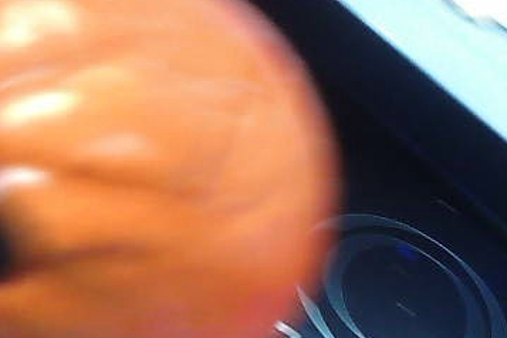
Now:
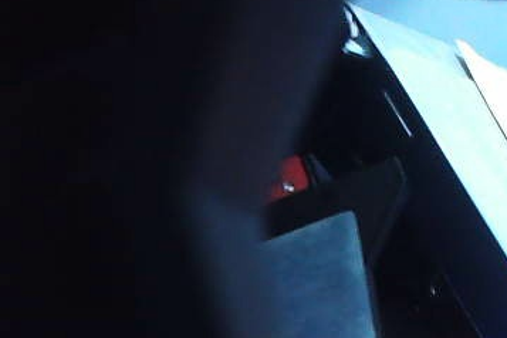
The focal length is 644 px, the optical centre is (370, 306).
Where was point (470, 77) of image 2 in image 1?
out of view
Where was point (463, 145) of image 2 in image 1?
out of view
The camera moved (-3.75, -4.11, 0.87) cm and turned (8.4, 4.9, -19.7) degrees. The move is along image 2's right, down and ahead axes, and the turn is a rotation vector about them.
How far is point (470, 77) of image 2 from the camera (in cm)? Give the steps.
Match in image 1: out of view, so can't triangulate
Estimated depth: about 30.8 cm
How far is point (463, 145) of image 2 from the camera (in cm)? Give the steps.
Match in image 1: out of view, so can't triangulate
Estimated depth: about 25.7 cm
